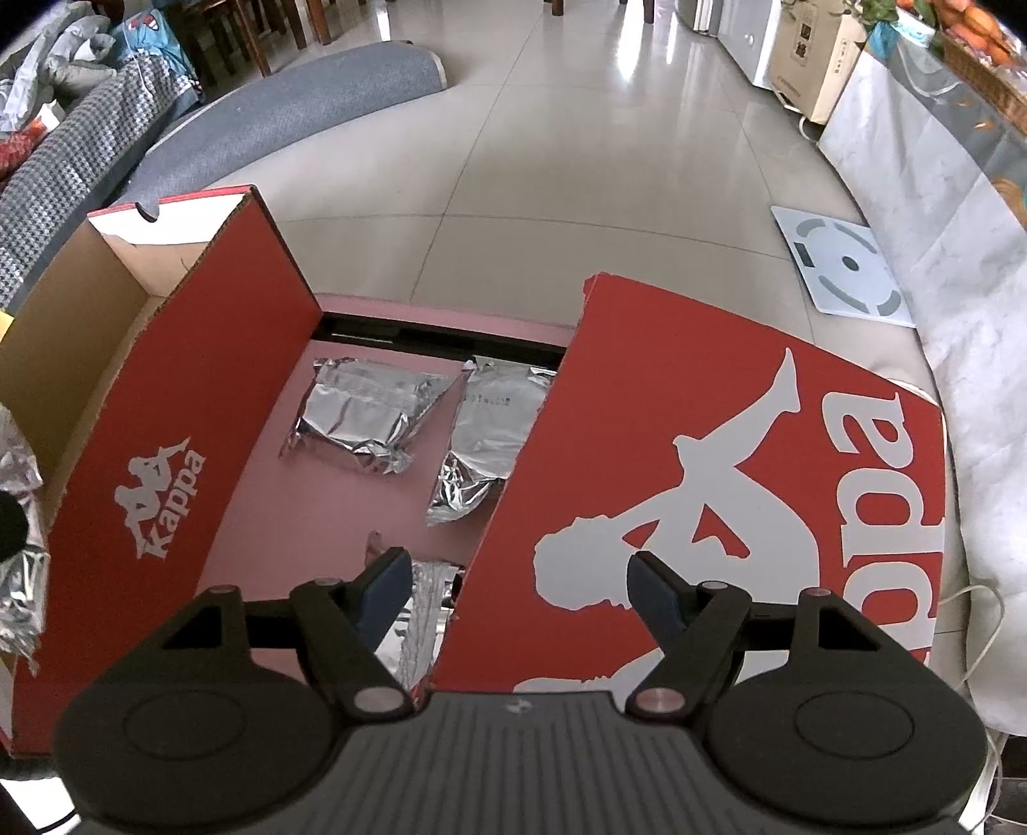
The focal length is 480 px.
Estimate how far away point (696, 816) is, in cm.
3.4
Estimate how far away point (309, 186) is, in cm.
80.7
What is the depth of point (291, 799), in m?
0.034
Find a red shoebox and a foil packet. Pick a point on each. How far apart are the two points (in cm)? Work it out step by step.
Red shoebox: at (693, 433), depth ≈ 21.8 cm
Foil packet: at (504, 395), depth ≈ 24.8 cm
Gap in the image plane ≈ 9.3 cm
Depth gap = 24.8 − 21.8 = 3.0 cm
Distance = √(gap in the image plane² + depth gap²) = √(9.3² + 3.0²) = 9.8 cm
